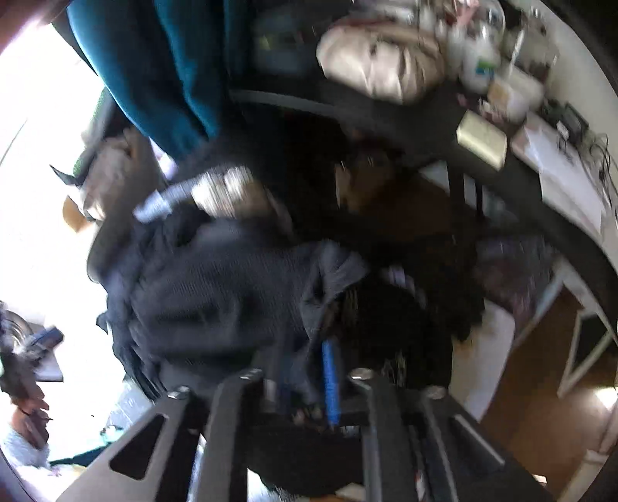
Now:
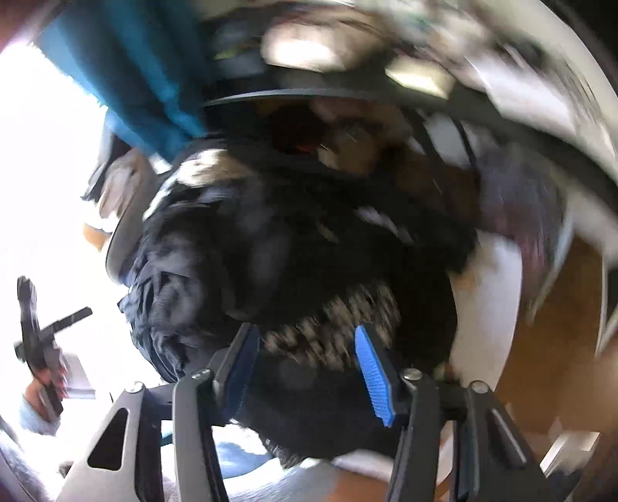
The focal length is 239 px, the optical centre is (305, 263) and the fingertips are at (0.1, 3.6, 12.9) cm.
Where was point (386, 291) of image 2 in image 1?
[403, 363]
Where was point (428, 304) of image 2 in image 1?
[432, 370]
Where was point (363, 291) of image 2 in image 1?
[388, 366]
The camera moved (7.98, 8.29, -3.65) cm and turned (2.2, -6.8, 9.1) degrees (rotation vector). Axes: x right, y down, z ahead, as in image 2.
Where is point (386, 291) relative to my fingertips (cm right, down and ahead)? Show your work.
In image 1: (403, 363)
Lens distortion: too large to triangulate
Estimated depth ~ 29.2 cm
Right of the camera ~ 10.4 cm
Down from the camera ~ 3.6 cm
From the fingertips = (right, down, depth) - fingertips = (10.4, 3.6, 29.2) - (0.1, 3.6, 12.9) = (10.3, 0.0, 16.3) cm
Between the fingers? no
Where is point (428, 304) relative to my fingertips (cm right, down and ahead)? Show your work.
In image 1: (432, 370)
Lens distortion: too large to triangulate
Estimated depth ~ 31.8 cm
Right of the camera ~ 18.3 cm
Down from the camera ~ 6.1 cm
From the fingertips = (right, down, depth) - fingertips = (18.3, 6.1, 31.8) - (0.1, 3.6, 12.9) = (18.2, 2.5, 18.9) cm
Between the fingers? no
